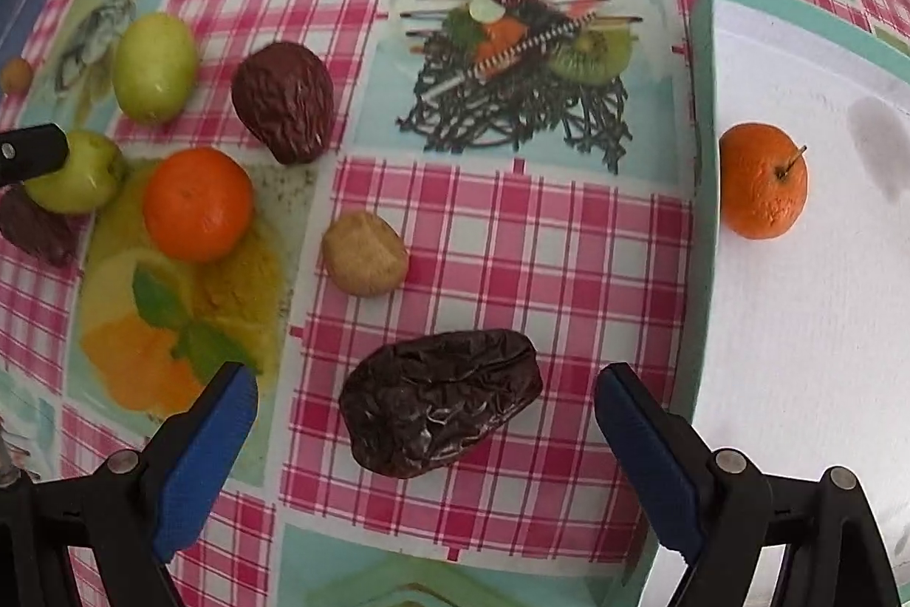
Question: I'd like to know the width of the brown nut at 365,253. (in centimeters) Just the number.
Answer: 2.7

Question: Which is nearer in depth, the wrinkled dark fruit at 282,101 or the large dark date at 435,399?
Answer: large dark date

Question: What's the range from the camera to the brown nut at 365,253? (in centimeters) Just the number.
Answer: 12.4

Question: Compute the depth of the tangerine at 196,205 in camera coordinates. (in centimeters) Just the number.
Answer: 12.7

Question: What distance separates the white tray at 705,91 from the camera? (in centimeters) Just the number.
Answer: 11.5

